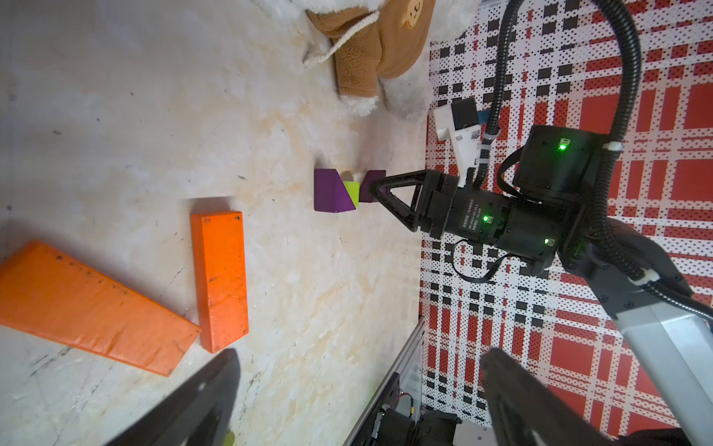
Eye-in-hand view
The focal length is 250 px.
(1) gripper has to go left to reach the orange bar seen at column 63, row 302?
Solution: Yes.
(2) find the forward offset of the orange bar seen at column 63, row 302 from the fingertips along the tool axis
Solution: 2.2 centimeters.
